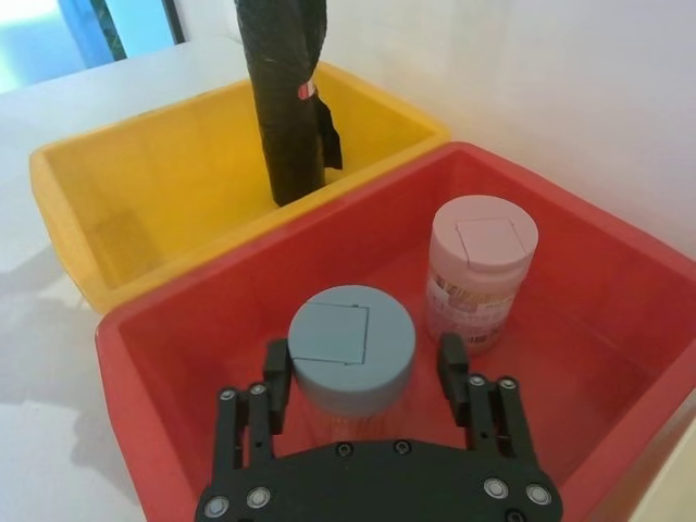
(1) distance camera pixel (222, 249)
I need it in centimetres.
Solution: 21.6
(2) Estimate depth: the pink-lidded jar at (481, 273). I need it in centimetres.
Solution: 19.0
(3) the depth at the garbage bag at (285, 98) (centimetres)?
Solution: 26.5
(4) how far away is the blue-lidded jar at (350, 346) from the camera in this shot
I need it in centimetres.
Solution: 16.4
